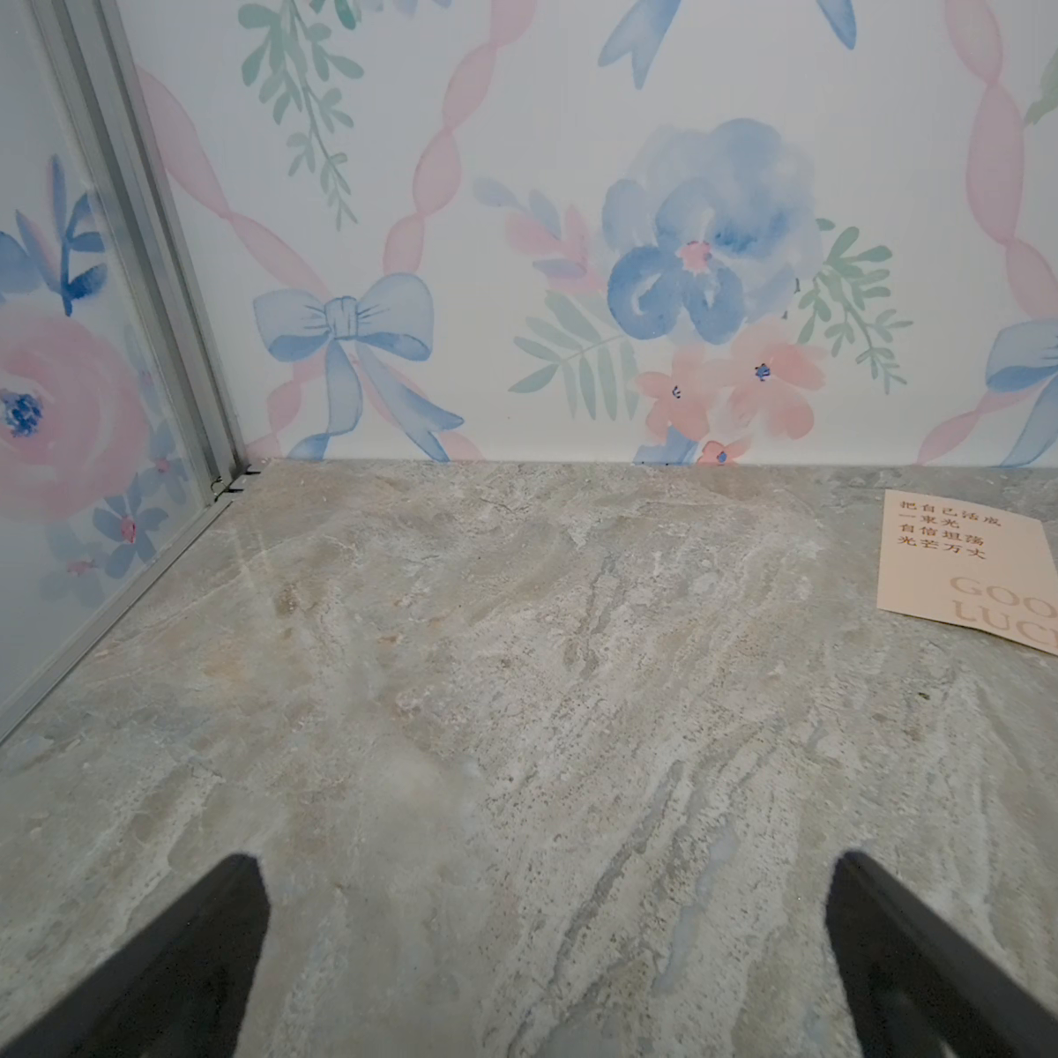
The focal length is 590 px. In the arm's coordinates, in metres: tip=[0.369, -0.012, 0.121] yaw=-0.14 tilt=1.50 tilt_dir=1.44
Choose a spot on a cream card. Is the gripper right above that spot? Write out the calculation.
Cream card: pixel (973, 571)
Spot straight below the gripper: below the image
Error right in the image: about 0.247 m
Error up in the image: about 0.233 m
Image right, in the arm's axes = (cos(yaw), sin(yaw)) = (cos(-0.14), sin(-0.14)) = (0.990, -0.140)
Image up, in the arm's axes = (-sin(yaw), cos(yaw)) = (0.140, 0.990)
Move = error right * image right + error up * image up = 0.247 * (0.990, -0.140) + 0.233 * (0.140, 0.990) = (0.277, 0.196) m
New position = tip + move = (0.369, -0.012) + (0.277, 0.196) = (0.646, 0.184) m
Distance to move = sqrt(0.277^2 + 0.196^2) = 0.339 m
Lined up (within 0.02 m)? 0.339 >= 0.02, so no
